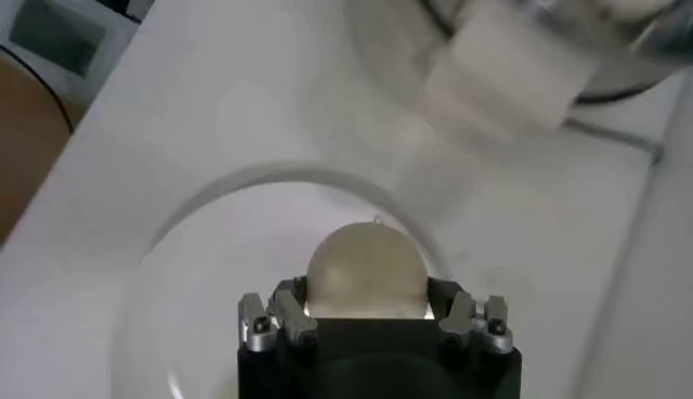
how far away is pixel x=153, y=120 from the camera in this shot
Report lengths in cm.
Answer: 34.1 centimeters.
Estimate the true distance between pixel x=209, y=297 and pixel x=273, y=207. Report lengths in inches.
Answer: 4.1 inches.
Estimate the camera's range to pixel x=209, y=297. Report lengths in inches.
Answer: 13.4 inches.
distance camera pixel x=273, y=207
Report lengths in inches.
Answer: 13.6 inches.
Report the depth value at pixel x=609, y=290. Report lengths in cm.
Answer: 43.8 centimeters.
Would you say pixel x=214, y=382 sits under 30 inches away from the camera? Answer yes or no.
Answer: Yes.
